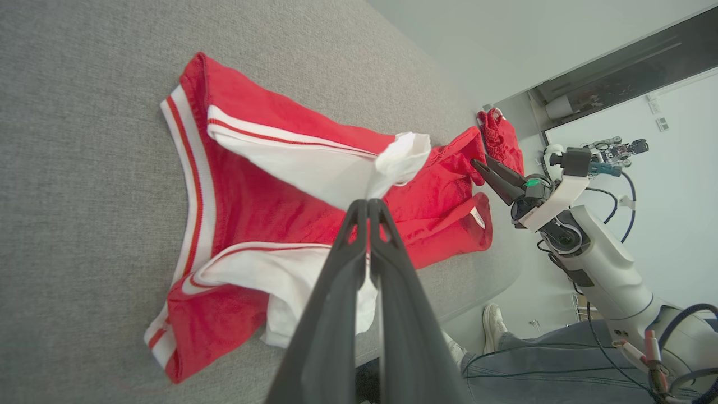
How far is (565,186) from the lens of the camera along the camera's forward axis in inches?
12.75

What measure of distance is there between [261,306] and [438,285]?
0.262 m

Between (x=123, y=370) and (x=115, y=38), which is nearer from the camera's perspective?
(x=123, y=370)

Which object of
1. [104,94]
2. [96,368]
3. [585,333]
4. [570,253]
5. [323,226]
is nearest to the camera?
[96,368]

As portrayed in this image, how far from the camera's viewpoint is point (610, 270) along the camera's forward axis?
33.6 centimetres

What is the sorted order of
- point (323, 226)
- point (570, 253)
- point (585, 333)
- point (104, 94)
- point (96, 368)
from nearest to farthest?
point (96, 368) < point (104, 94) < point (323, 226) < point (570, 253) < point (585, 333)

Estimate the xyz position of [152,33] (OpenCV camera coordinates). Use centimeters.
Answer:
(-13.8, -10.3, 17.2)

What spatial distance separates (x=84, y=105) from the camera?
0.457 feet

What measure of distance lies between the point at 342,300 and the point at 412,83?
41.7cm

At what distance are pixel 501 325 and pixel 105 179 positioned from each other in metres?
1.290

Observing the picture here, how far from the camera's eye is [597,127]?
2.949 metres

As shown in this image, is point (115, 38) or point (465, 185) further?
point (465, 185)

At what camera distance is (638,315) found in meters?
0.333

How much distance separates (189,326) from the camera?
0.447 ft

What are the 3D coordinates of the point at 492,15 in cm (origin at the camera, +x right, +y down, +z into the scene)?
(41.7, -55.4, 84.2)

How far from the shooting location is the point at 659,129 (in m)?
2.551

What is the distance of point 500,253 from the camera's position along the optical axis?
21.49 inches

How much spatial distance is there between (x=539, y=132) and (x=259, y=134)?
4117mm

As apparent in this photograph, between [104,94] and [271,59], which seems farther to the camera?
[271,59]

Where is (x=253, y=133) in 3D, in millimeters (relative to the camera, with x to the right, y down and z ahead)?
(-63, -33, 158)

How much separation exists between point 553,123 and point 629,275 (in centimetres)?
379.5

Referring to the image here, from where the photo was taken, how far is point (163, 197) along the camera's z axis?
6.21 inches

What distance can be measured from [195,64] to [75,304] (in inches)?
6.16
